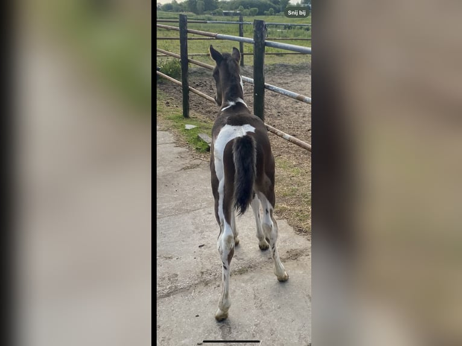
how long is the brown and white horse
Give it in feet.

About 3.8 feet

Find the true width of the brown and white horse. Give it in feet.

About 0.9 feet

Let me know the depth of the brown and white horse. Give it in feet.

About 8.9 feet

